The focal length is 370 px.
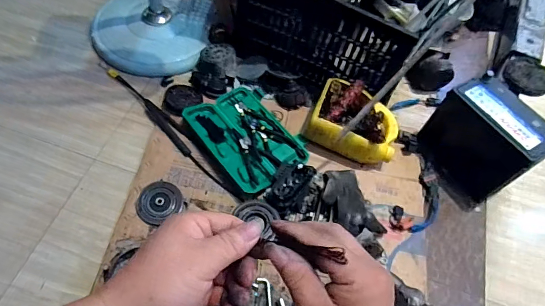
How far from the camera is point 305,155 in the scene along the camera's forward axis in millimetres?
936

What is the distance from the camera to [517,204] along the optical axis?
0.948m

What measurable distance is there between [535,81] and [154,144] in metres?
0.997

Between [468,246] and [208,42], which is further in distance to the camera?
[208,42]

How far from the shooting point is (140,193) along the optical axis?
0.854 metres

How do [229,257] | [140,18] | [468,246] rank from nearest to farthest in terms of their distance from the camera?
[229,257]
[468,246]
[140,18]

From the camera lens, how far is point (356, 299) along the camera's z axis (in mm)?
248

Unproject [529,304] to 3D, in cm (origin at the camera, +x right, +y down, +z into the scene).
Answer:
(56.0, 33.3, 84.8)

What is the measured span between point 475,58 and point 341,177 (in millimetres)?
733

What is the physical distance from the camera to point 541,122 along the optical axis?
857 mm

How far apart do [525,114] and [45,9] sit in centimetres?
140.7

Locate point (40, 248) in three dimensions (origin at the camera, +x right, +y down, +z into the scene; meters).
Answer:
(-0.504, 0.208, 0.774)

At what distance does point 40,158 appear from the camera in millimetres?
879

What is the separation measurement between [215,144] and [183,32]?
0.451 meters

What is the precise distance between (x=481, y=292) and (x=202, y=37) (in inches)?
39.16

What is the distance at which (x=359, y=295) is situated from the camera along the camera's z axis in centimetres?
24.9

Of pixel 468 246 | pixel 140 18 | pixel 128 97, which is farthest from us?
pixel 140 18

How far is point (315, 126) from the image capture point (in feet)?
3.037

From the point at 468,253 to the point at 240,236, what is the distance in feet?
2.632

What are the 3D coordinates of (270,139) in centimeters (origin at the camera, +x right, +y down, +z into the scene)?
(-0.8, -3.6, 96.9)

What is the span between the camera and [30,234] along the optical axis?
77.8 cm

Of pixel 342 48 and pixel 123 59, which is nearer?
pixel 342 48

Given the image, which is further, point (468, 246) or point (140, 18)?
point (140, 18)
